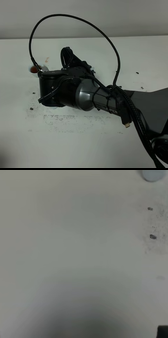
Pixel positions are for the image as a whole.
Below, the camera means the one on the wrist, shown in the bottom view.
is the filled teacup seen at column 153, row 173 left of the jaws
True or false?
false
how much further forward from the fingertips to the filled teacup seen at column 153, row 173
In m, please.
0.385
